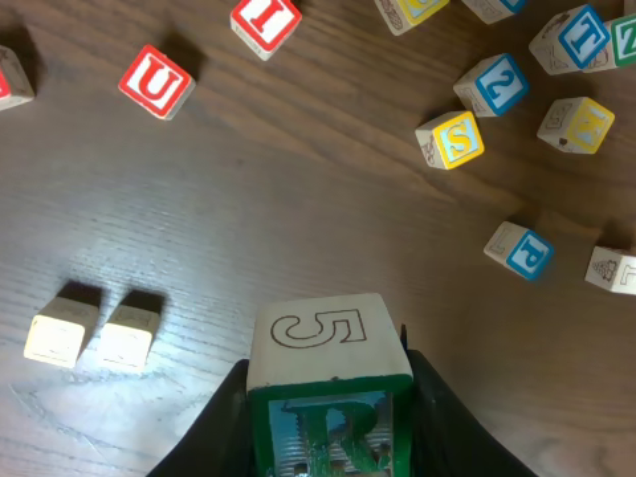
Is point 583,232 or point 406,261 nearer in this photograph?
point 406,261

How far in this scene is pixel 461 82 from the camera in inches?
11.41

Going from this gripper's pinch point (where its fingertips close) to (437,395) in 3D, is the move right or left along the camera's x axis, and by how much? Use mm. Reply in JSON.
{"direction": "right", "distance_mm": 20}

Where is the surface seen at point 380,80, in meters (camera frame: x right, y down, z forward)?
(0.043, -0.108, 0.292)

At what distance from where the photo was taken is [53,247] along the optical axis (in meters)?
0.281

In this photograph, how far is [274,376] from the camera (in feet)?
0.253

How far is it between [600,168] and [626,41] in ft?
0.317

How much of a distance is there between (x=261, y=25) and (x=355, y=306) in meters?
0.204

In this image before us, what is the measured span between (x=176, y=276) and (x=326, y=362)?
242 millimetres

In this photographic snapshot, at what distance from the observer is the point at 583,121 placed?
29.3cm

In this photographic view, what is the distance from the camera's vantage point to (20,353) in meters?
0.293

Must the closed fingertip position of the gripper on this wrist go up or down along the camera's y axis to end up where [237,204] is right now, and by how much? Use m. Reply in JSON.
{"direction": "up", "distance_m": 0.058}

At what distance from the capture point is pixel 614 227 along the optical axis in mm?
356

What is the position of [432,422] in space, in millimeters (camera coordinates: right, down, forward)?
(18, 29, 67)

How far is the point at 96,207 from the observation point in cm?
27.9

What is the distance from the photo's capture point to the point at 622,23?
0.924 feet

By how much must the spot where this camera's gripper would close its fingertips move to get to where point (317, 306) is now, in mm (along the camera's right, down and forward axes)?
(0, -19, 2)

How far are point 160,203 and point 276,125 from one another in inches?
3.65

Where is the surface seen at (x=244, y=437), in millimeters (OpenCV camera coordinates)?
(-13, 34, 74)

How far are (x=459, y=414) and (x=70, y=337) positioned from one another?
26.8 centimetres

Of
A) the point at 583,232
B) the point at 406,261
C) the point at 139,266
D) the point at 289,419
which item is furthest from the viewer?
the point at 583,232

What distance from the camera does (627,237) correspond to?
362mm

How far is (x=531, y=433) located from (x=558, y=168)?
0.242 metres

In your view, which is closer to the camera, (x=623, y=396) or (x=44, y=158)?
(x=44, y=158)

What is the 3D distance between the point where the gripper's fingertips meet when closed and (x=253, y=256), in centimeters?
21.7

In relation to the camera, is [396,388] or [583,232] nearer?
[396,388]

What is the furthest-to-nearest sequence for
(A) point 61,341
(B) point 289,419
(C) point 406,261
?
(C) point 406,261, (A) point 61,341, (B) point 289,419
